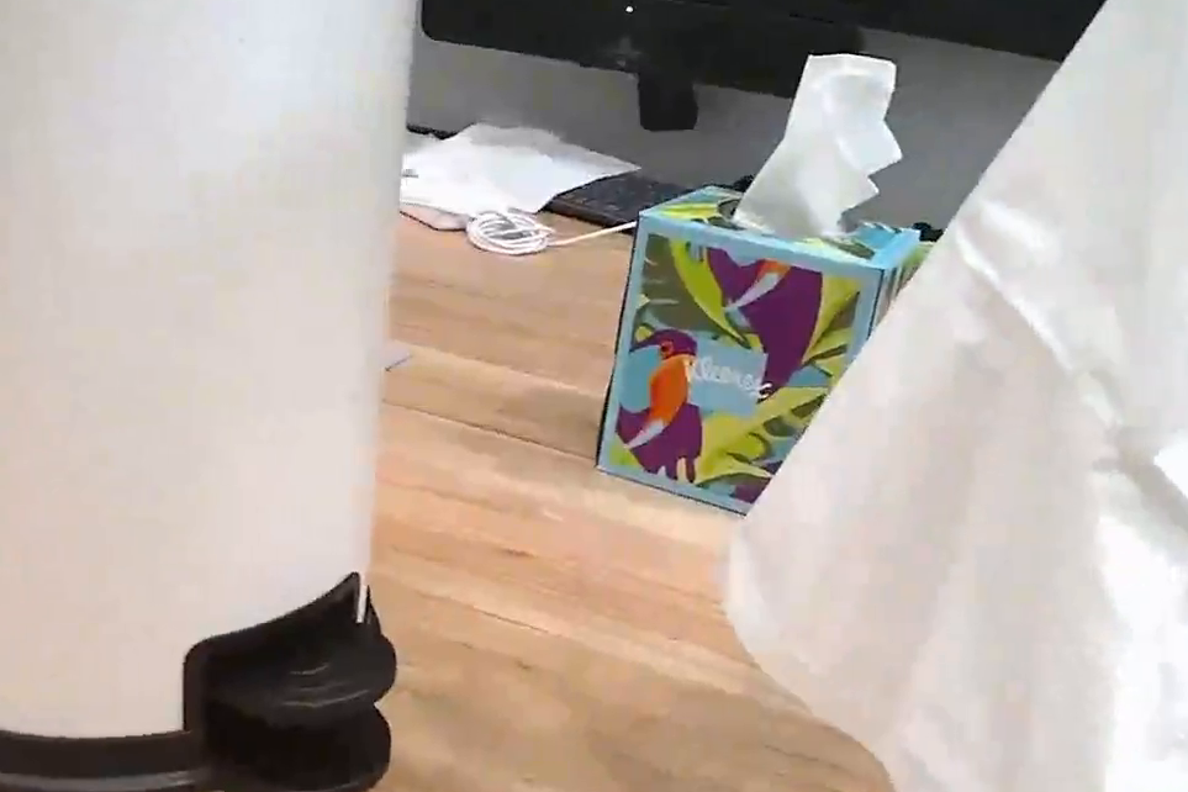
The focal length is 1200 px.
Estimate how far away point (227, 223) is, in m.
0.286
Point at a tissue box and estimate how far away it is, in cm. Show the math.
Location: (744, 327)
Endpoints: (727, 507), (783, 237)
Size in pixels = √((783 - 727)² + (507 - 237)²) = 276 px
True size ≈ 12.8 cm
Depth = focal length · true size / size in pixels = 1200 · 12.8 / 276 = 55.7 cm
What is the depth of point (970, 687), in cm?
23.8
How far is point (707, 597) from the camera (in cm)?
49.4
